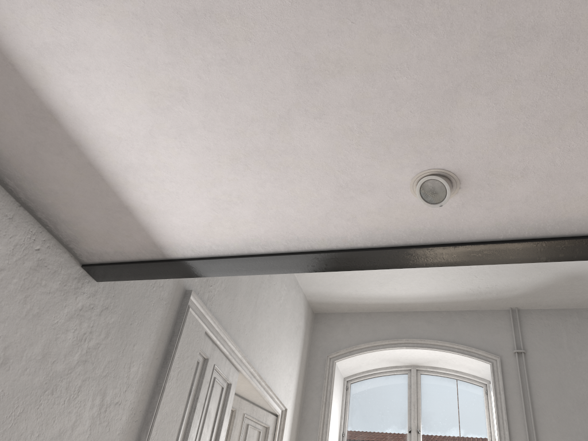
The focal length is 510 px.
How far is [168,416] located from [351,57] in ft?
9.09

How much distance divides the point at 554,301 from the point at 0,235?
5.64 metres

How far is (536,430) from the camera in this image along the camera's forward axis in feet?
17.0

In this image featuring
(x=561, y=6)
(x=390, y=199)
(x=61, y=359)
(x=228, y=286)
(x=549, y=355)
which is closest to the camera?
(x=561, y=6)

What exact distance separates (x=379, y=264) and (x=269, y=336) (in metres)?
3.15

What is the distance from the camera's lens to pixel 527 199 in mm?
1872

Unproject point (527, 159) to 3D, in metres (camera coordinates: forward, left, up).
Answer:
(1.73, -0.79, 0.22)

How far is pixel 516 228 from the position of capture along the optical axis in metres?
2.00

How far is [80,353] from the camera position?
105 inches

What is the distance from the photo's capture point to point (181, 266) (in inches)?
101

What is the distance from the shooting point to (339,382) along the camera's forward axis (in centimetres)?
638

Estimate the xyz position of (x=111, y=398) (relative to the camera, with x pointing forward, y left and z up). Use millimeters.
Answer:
(2870, 1028, -977)

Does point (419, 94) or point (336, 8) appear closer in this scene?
point (336, 8)

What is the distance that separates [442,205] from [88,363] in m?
2.02

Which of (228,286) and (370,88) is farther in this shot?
(228,286)

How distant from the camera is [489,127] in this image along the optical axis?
5.39 ft

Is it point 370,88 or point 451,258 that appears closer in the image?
point 370,88

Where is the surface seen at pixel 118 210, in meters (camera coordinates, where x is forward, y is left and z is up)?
(2.29, 0.79, 0.06)

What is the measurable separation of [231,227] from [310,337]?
15.0 feet

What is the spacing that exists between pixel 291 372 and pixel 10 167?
4288mm

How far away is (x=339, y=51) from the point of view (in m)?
1.51

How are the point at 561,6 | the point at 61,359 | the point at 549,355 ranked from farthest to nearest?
the point at 549,355 > the point at 61,359 > the point at 561,6

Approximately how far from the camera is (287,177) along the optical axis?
1961 millimetres
